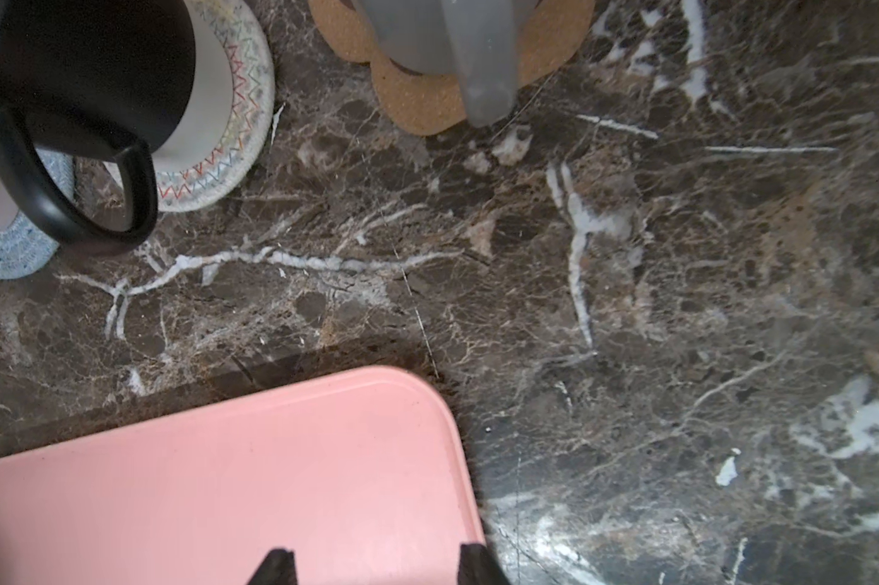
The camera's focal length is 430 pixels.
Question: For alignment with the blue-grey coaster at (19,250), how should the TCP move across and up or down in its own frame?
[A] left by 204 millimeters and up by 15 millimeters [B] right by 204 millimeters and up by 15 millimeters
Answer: [A] left by 204 millimeters and up by 15 millimeters

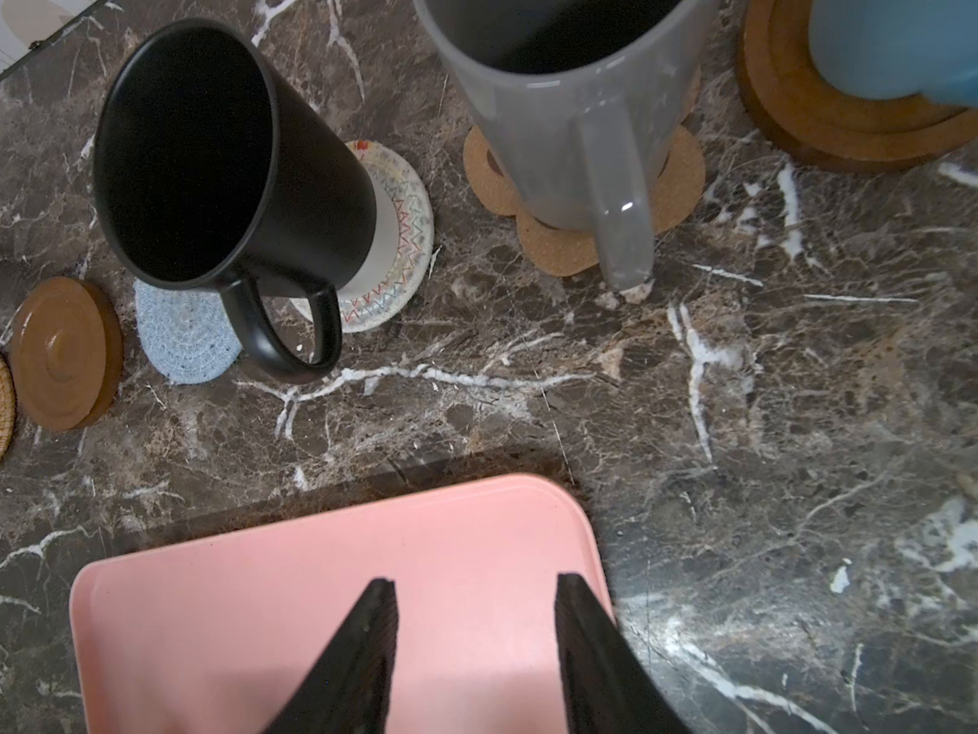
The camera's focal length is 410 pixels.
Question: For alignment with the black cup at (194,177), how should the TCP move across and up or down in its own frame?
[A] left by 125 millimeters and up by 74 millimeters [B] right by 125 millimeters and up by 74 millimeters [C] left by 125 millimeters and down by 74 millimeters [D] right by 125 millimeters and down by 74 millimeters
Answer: [A] left by 125 millimeters and up by 74 millimeters

